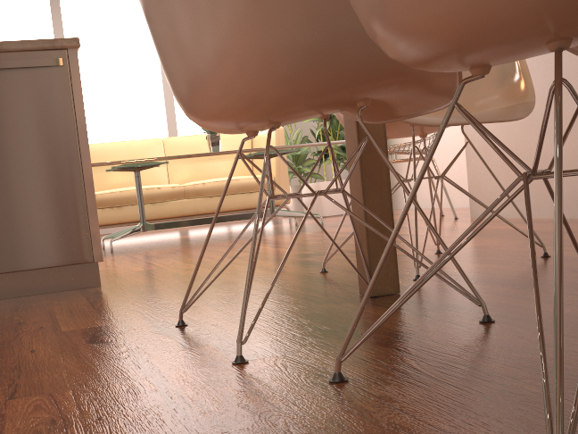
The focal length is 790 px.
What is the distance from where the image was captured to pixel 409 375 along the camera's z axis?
1134 mm

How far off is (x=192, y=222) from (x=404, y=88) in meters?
3.99

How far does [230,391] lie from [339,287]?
3.53 ft

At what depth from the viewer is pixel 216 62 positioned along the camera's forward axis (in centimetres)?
139

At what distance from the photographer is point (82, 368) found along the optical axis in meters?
1.40

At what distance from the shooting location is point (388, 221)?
6.37 feet

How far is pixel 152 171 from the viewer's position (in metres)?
6.76

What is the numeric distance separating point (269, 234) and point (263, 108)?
375cm

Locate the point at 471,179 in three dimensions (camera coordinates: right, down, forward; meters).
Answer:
(1.05, -0.21, 4.64)

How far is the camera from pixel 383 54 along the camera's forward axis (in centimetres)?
142

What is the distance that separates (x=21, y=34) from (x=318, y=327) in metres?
6.87

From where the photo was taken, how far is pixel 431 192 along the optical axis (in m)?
2.72

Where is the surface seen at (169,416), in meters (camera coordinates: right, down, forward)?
(-0.16, 0.27, 1.03)

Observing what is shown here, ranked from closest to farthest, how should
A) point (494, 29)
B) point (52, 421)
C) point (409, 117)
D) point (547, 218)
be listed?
point (494, 29) → point (52, 421) → point (409, 117) → point (547, 218)

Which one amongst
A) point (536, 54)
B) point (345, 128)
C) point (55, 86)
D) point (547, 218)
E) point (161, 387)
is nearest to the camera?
point (536, 54)

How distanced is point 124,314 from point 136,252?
2.71 meters

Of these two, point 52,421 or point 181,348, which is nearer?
point 52,421

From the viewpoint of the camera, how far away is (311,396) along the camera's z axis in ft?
3.49

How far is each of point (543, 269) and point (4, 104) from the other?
186cm

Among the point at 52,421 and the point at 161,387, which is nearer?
the point at 52,421

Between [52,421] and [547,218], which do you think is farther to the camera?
[547,218]

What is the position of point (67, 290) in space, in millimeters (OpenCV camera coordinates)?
(-810, 268, 2823)

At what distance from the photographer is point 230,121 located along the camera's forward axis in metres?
1.49
